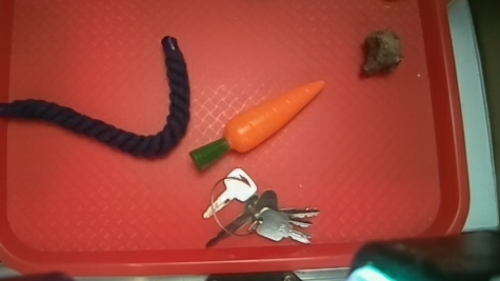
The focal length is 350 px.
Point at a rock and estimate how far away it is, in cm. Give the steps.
Location: (384, 53)
Opposite edges: (382, 31), (382, 74)
Size in pixels = 74 - 31 = 43 px
Real size ≈ 3.7 cm
Depth = focal length × real size / size in pixels = 350 × 3.7 / 43 = 30.1 cm
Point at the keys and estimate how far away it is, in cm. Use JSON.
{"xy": [261, 216], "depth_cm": 28.7}
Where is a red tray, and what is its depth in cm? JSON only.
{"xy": [21, 7], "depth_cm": 31.2}
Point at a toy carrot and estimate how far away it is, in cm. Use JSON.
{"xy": [268, 119], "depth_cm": 28.3}
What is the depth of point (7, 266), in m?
0.282
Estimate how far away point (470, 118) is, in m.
0.305
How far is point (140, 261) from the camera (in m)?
0.278
